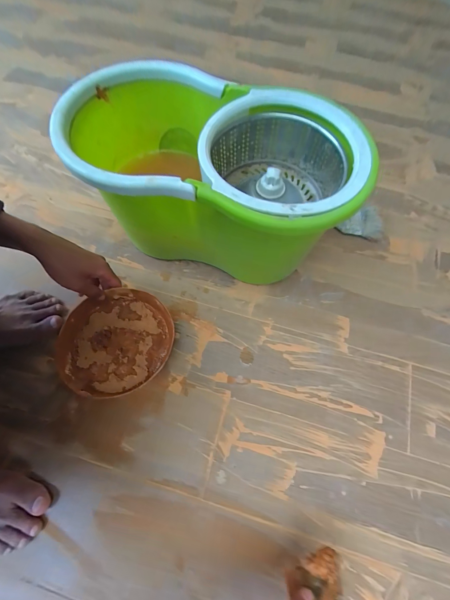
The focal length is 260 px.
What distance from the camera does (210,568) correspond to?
1.186ft

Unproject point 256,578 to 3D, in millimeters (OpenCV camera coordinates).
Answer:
(43, 382, 356)

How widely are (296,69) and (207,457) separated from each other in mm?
1149

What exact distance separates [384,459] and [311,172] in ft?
1.61

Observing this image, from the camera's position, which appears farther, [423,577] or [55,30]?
[55,30]

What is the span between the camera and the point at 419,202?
2.046 feet

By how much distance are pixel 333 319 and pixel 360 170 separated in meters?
0.27

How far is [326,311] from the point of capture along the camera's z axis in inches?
20.04

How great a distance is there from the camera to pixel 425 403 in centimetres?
45.0

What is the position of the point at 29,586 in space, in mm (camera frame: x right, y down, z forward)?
(-264, 386, 348)

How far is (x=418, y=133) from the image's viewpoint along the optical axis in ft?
2.32

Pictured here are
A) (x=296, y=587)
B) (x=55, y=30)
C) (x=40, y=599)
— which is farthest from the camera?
(x=55, y=30)

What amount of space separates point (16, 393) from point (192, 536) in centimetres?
36.3

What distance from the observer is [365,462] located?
413 mm

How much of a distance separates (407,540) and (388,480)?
0.07 meters

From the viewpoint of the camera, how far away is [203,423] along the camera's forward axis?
427mm

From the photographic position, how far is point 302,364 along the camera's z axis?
469mm

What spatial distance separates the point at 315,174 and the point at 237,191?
0.719 feet

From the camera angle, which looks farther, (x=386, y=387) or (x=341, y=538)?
(x=386, y=387)

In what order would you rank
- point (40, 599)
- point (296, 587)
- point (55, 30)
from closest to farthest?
1. point (296, 587)
2. point (40, 599)
3. point (55, 30)

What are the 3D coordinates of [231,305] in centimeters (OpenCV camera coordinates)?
(1.2, 1.0, 50.6)

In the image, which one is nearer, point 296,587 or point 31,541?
point 296,587

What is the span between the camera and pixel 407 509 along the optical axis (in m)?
0.39
